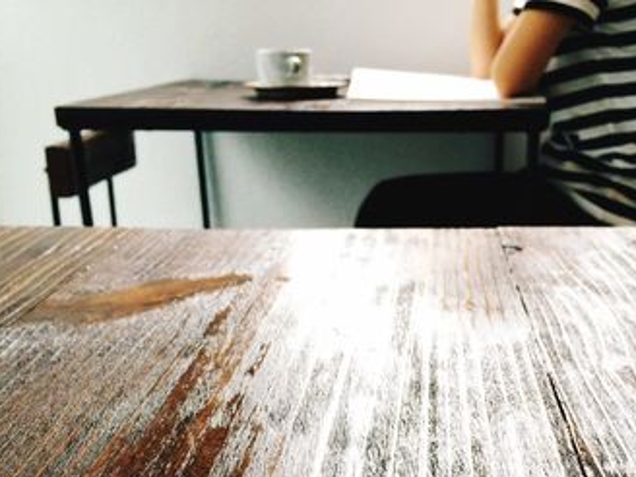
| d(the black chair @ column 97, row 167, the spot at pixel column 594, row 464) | 115 cm |
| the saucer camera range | 178 cm |
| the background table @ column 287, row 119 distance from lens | 163 cm |
